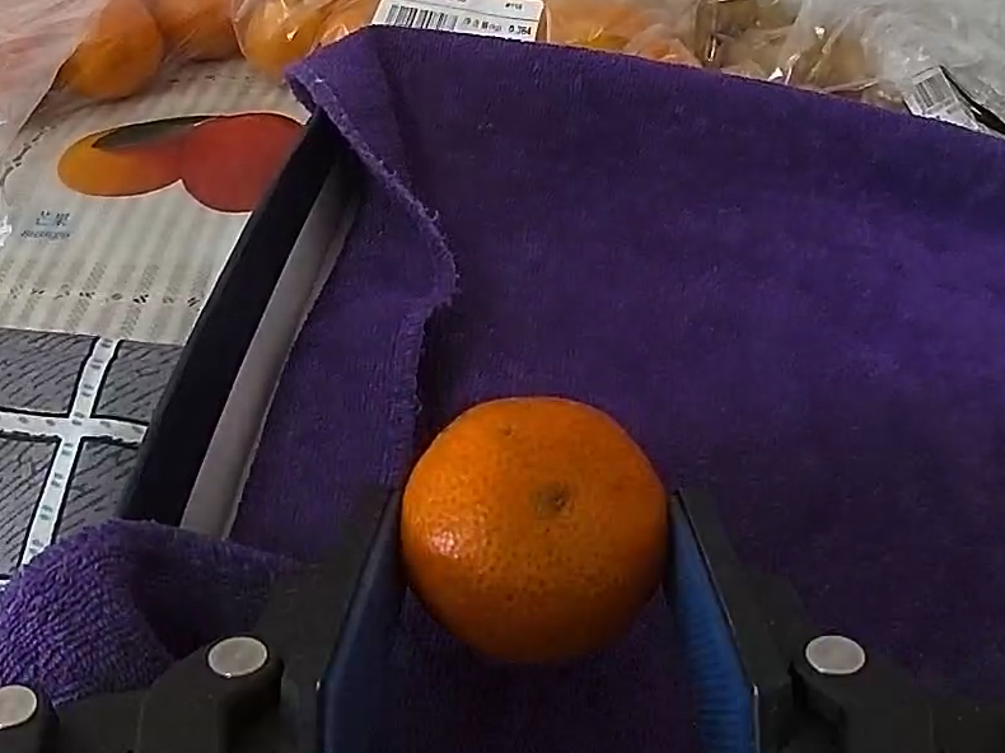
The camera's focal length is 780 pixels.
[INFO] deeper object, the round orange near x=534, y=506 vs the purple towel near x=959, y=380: purple towel
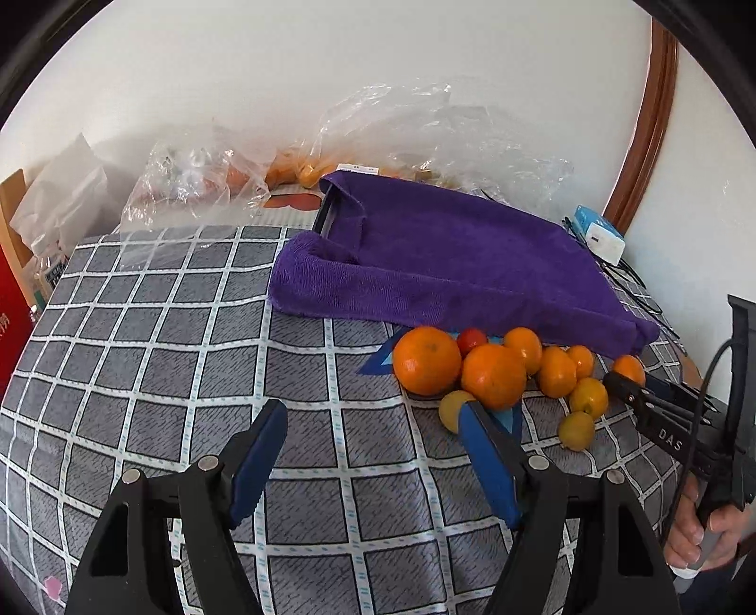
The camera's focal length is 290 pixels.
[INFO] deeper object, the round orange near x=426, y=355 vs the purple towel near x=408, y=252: purple towel
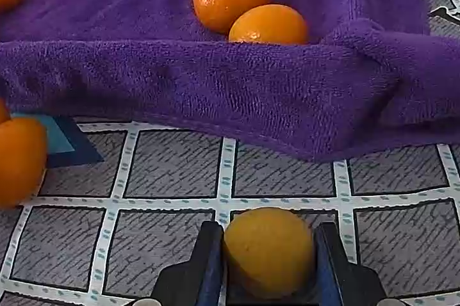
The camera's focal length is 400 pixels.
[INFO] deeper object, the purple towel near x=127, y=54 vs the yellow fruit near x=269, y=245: purple towel
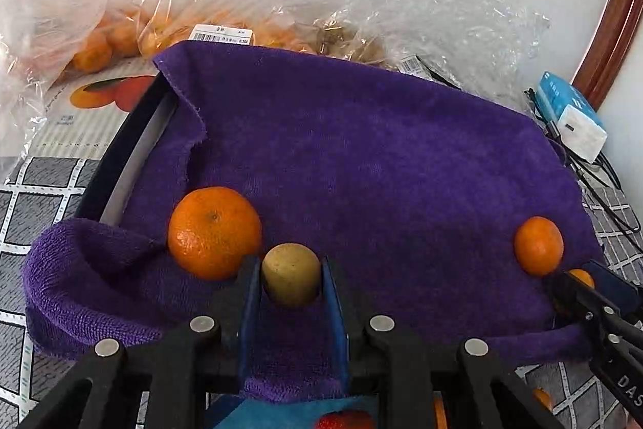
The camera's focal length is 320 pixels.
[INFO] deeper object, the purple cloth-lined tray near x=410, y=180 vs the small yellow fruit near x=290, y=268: purple cloth-lined tray
